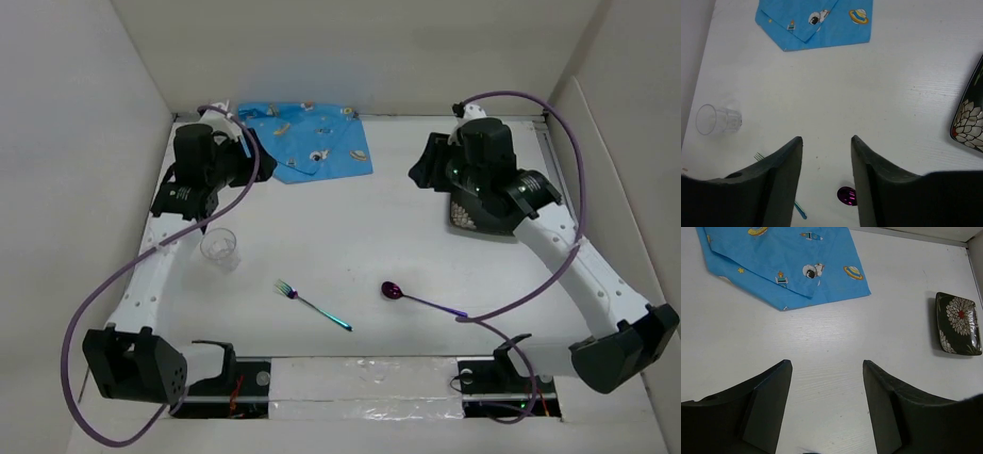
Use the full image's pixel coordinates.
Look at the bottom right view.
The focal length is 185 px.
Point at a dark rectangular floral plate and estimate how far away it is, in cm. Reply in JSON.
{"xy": [959, 324], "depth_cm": 58.3}
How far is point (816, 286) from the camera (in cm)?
43.9
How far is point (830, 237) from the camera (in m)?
0.482
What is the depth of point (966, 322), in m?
0.592
